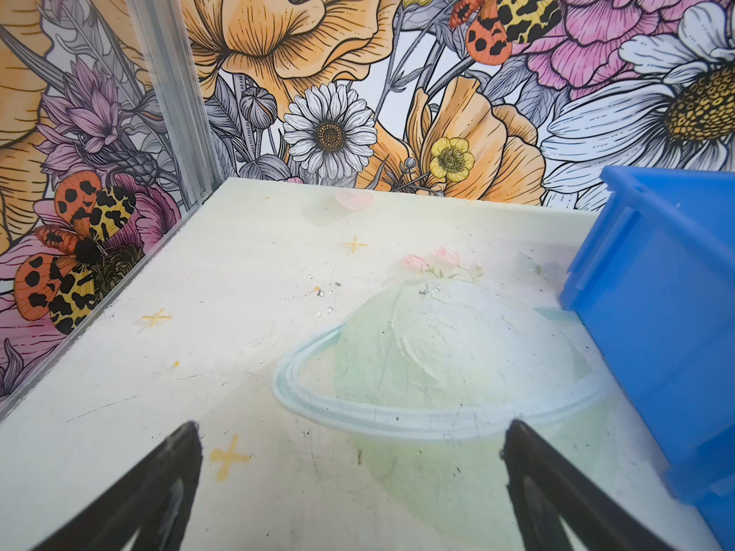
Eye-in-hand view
Q: Looking at this photo, what's the depth of the spot at (684, 378) (cm)?
A: 18.2
Q: I need to know which is nearer the camera, the spot at (235, 227) or the spot at (586, 280).
A: spot at (586, 280)
Q: Give me the range from the camera to the spot at (268, 412). Report lengths in cm.
A: 20.9
Q: Which object has the greater depth, the spot at (532, 55) or the spot at (54, 280)?
A: spot at (532, 55)
Q: Give the depth of the spot at (719, 87) relative to the camera. Report lengths in cm.
A: 33.7
Q: Between the spot at (532, 55) and the spot at (268, 412), how far is it (cm)?
A: 42.0
